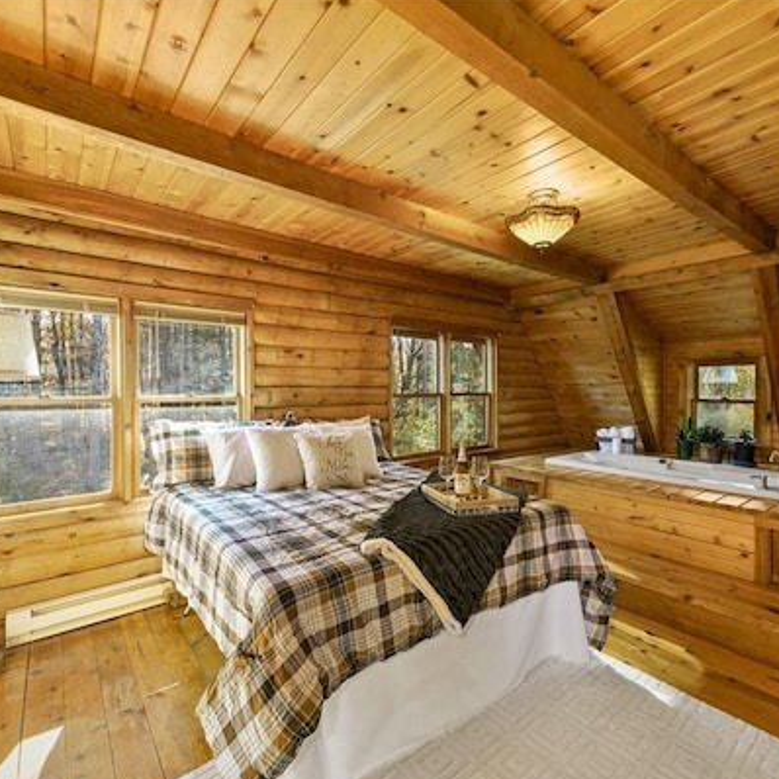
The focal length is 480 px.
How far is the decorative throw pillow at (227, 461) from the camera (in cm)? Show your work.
Opposite edges: (225, 427), (236, 489)
Actual size ≈ 36.9 cm
Size in pixels = √((236 − 225)² + (489 − 427)²) = 63 px
Depth = focal length × actual size / size in pixels = 480 × 36.9 / 63 = 281.1 cm
